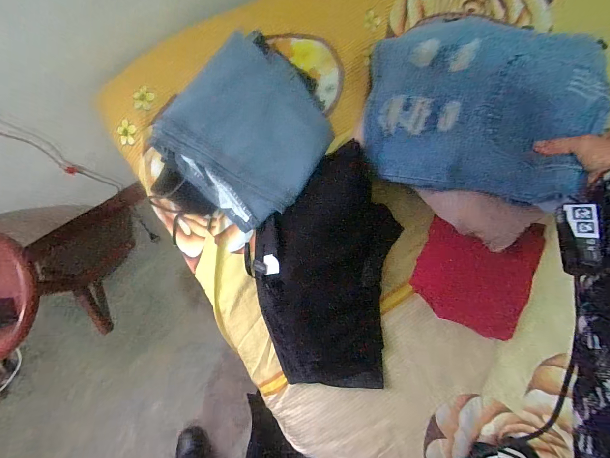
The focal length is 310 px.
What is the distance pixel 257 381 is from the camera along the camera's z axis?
1.802 ft

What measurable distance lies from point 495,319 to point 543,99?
1.210 feet

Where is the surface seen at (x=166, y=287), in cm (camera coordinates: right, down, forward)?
(-49.3, 20.5, 109.2)

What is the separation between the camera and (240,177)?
1.559ft

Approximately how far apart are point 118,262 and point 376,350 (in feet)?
3.101

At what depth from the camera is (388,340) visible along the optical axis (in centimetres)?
54.4

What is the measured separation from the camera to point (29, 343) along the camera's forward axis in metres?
1.004

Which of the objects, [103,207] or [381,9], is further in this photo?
[103,207]

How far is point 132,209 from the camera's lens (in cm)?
104.7

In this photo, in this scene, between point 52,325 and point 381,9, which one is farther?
point 52,325

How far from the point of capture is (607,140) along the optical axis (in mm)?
369

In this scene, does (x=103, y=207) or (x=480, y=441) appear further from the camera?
(x=103, y=207)

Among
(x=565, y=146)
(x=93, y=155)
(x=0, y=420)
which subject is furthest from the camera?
(x=0, y=420)

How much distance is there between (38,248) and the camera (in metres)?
0.933

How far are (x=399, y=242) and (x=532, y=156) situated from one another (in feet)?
0.713

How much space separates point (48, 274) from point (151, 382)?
0.501 meters

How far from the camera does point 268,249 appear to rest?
0.513m

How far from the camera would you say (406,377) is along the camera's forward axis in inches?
21.35

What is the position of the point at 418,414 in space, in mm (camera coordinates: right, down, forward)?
(183, 303, 537)

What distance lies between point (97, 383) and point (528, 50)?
4.705 ft

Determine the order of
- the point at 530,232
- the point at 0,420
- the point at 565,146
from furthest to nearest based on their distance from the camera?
the point at 0,420
the point at 530,232
the point at 565,146

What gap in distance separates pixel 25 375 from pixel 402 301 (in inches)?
49.16

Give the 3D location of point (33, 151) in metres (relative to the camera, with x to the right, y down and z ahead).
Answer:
(-0.567, -0.160, 0.615)
